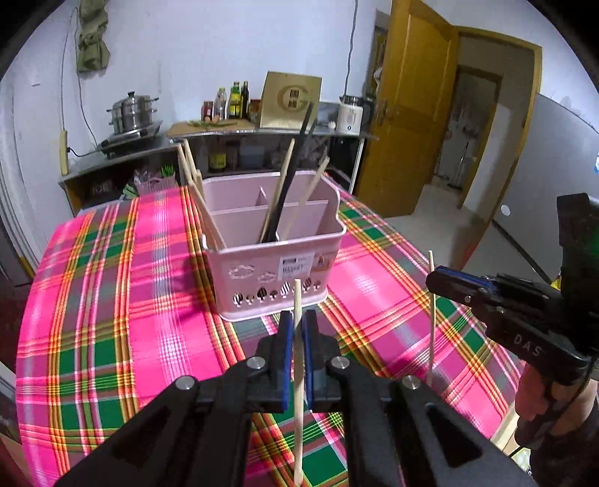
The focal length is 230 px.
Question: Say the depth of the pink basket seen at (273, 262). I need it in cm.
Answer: Around 23 cm

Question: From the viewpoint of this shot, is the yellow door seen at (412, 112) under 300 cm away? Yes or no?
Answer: Yes

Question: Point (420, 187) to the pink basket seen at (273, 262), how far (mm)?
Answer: Around 2139 mm

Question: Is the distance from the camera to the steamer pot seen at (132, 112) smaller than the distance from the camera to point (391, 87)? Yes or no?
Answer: Yes

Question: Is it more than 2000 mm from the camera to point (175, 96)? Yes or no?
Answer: No

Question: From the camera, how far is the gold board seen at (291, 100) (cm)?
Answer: Around 95 cm

